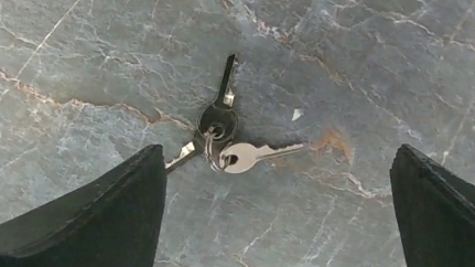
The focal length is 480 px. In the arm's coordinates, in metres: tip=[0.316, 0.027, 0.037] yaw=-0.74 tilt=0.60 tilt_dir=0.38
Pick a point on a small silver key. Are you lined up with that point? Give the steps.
Small silver key: at (243, 153)
Spot straight below the gripper: (256, 117)
Offset right in the picture ≈ -0.006 m
Offset up in the picture ≈ -0.015 m
Picture right, in the arm's axes = (cos(yaw), sin(yaw)) = (cos(-0.74), sin(-0.74)) = (0.738, -0.674)
Picture up, in the arm's axes = (-sin(yaw), cos(yaw)) = (0.674, 0.738)
Move = offset right * picture right + offset up * picture up = -0.006 * (0.738, -0.674) + (-0.015) * (0.674, 0.738) = (-0.015, -0.007) m
New position = tip + move = (0.316, 0.027) + (-0.015, -0.007) = (0.301, 0.020) m
Distance to move = sqrt((-0.015)^2 + (-0.007)^2) = 0.017 m
Lined up (within 0.02 m)? 0.017 < 0.02, so yes
